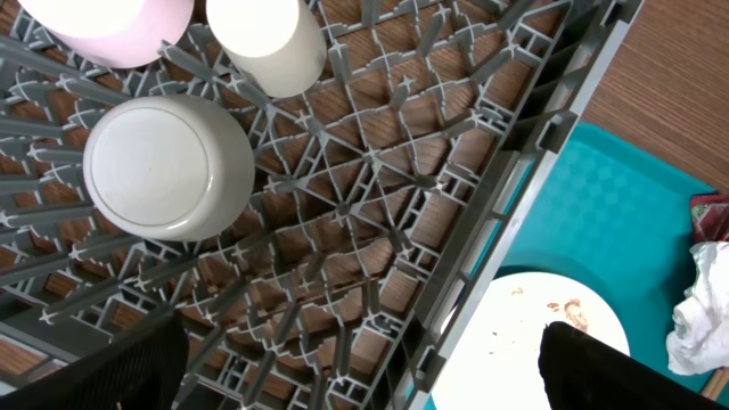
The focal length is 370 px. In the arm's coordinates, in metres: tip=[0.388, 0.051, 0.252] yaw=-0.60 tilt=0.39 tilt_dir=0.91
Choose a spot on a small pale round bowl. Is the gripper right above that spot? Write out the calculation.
Small pale round bowl: pixel (168, 153)
Going straight down, the gripper lands at: (357, 223)
Offset right in the image ≈ -0.130 m
Offset up in the image ≈ 0.057 m
Image right, in the arm's axes = (cos(yaw), sin(yaw)) = (cos(-0.60), sin(-0.60)) = (0.825, -0.565)
Image up, in the arm's axes = (-sin(yaw), cos(yaw)) = (0.565, 0.825)
Move = offset right · image right + offset up · image up = -0.130 · (0.825, -0.565) + 0.057 · (0.565, 0.825) = (-0.075, 0.120) m
New position = tip + move = (0.388, 0.051) + (-0.075, 0.120) = (0.313, 0.171) m
Length of the move = √((-0.075)² + 0.120²) = 0.142 m
Lined up (within 0.02 m)? 0.142 ≥ 0.02, so no
